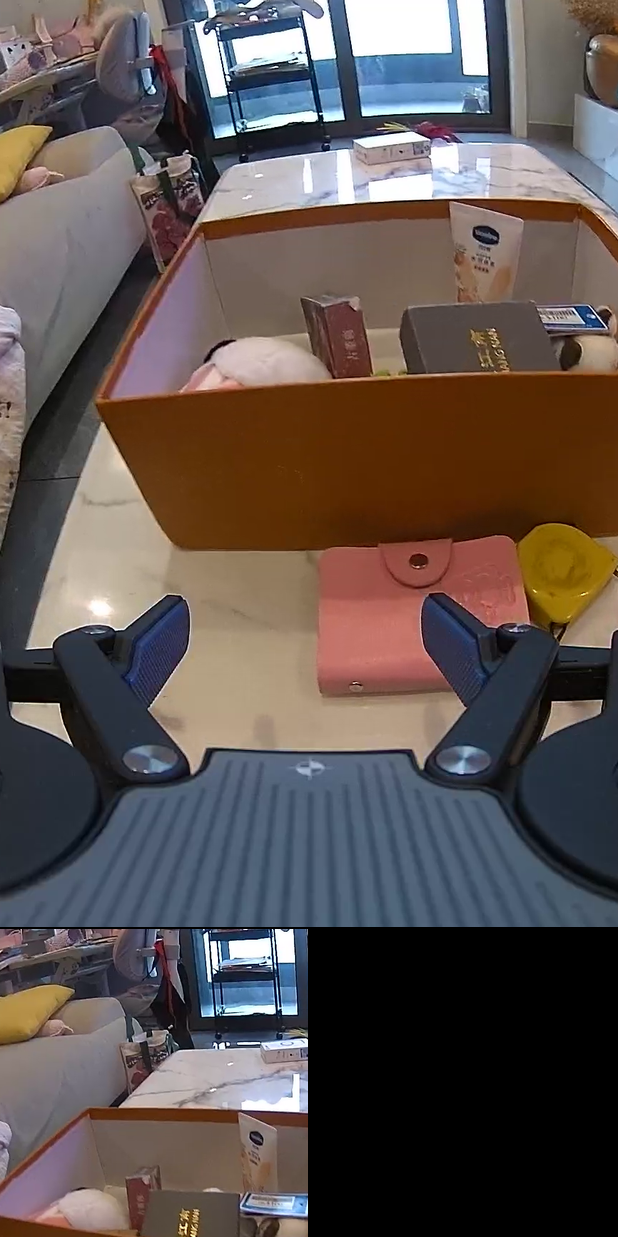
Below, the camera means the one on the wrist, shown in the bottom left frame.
farthest of the Vaseline tube at 259,1151 and the white carton at 287,1050	the white carton
depth to the spot at pixel 195,996	294 centimeters
range delta the spot at pixel 114,1102 minus the spot at pixel 253,1208	127 centimeters
